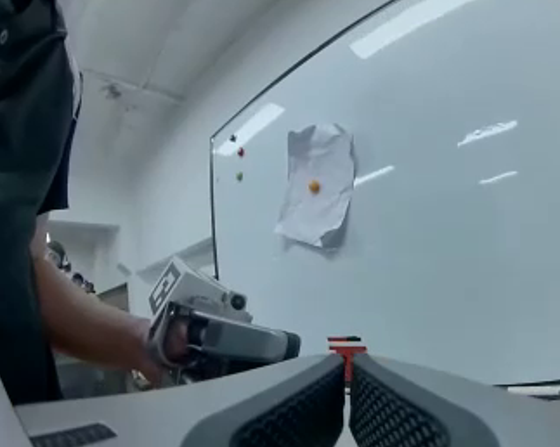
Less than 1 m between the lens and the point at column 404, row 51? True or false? true
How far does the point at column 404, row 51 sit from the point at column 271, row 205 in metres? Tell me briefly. Estimated: 0.54 m.
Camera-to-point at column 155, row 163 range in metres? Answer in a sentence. It's roughly 3.11 m from the lens.
